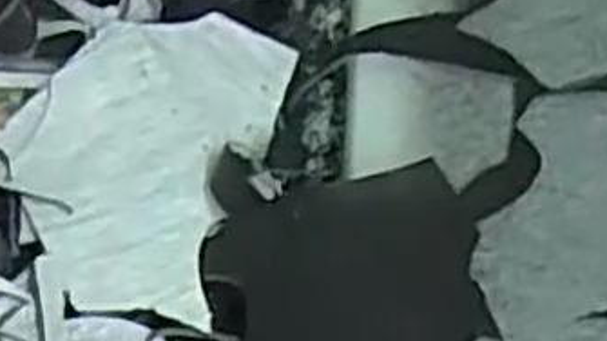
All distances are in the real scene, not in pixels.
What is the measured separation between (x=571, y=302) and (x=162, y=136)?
17.6cm

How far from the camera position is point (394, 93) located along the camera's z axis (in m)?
0.518

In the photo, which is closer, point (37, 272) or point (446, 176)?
point (37, 272)

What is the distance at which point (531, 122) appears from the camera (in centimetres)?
51.7

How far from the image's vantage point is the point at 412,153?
19.70 inches

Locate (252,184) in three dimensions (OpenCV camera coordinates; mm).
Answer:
(-20, 5, 482)

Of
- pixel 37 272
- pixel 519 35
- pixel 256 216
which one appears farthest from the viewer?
pixel 519 35

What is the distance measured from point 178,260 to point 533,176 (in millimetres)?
144

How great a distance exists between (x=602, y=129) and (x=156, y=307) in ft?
0.653

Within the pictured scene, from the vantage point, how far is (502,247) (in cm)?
47.5

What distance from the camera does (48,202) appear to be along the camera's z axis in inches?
18.75

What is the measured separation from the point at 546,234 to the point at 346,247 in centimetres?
7.7

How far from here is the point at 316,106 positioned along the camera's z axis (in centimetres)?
55.3

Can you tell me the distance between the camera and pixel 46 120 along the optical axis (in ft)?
1.639

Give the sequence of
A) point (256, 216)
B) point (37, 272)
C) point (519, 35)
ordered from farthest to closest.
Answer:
point (519, 35), point (256, 216), point (37, 272)

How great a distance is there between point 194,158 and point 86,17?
78 mm

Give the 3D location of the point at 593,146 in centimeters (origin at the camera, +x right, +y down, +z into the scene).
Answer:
(11.7, -1.0, 51.3)

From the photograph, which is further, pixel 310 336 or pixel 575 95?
pixel 575 95

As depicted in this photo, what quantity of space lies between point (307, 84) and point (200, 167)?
0.071 meters

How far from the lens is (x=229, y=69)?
0.532 m

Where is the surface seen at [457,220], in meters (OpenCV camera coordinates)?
(0.059, 0.019, 0.483)

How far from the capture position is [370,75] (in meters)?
0.522

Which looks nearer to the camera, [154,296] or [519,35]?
[154,296]
